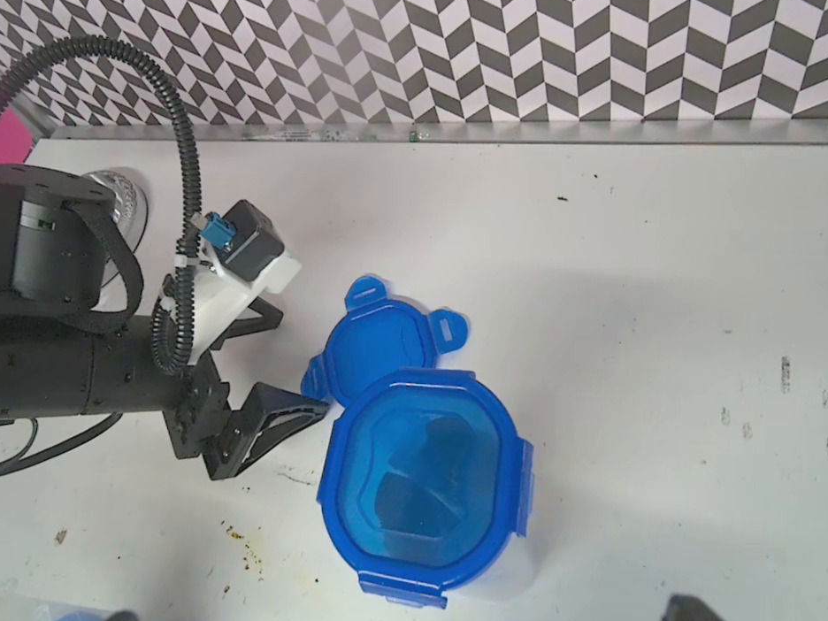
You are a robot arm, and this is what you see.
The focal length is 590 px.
Question: To grasp the blue lid at (424, 492), what opening width is needed in centimetres? Just the number.
Answer: 8.4

Question: How far is the blue lid at (424, 492) from me, looking through this camera in centimetres? Just the number.
Answer: 24.0

